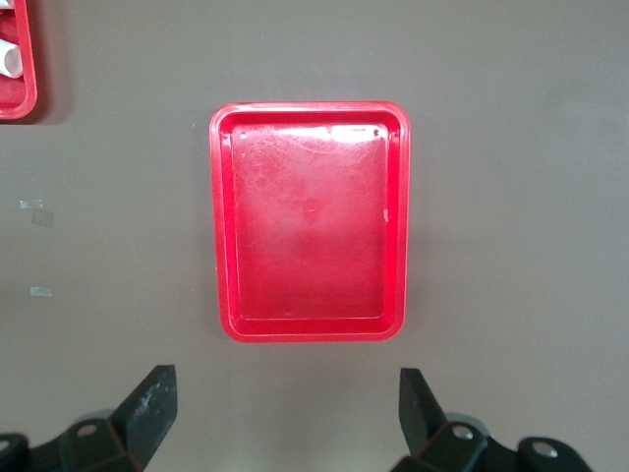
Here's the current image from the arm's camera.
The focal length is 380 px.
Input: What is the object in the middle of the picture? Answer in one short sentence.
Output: It is an empty, shallow red tray with rounded corners.
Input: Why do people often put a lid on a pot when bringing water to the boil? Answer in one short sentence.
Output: The lid keeps heat in, so the water boils sooner.
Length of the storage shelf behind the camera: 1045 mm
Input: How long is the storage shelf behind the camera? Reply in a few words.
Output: 1045 mm
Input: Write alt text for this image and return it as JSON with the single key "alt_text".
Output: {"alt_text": "Overhead view of an empty red tray on a grey surface, with black gripper fingers below it and part of a second tray at the top left."}
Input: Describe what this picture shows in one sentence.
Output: An empty red tray sits on a plain grey surface, with two black gripper fingers at the bottom and part of another red tray holding white items in the top left corner.
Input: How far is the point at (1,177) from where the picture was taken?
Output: 0.535 m
